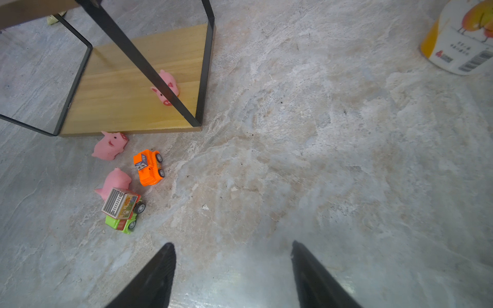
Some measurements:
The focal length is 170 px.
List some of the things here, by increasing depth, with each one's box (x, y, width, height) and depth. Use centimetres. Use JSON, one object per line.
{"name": "green toy truck", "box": [102, 188, 44, 46], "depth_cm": 20.9}
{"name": "orange toy truck", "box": [134, 149, 31, 37], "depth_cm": 23.4}
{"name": "pink toy pig", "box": [95, 168, 36, 33], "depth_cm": 23.8}
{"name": "pink toy pig", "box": [151, 70, 28, 36], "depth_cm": 25.8}
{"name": "pink toy pig", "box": [92, 131, 36, 30], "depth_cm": 26.1}
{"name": "wooden shelf", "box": [60, 23, 147, 113], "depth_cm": 31.3}

